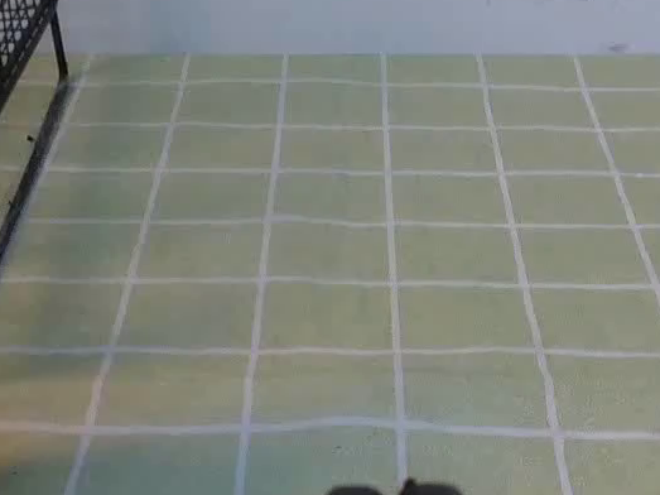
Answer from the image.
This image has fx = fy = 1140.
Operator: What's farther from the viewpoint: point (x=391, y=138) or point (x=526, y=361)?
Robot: Point (x=391, y=138)
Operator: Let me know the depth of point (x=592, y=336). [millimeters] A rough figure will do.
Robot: ~393 mm
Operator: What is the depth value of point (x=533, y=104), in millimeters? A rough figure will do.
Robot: ~539 mm
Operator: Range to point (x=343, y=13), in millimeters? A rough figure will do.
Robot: ~574 mm
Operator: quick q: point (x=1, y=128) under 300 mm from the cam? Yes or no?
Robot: No
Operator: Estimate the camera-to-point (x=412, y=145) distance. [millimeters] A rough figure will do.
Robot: ~505 mm
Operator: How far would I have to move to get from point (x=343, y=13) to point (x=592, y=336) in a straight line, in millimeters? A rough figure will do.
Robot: ~248 mm
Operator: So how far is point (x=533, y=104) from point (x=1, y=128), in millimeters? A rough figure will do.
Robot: ~243 mm
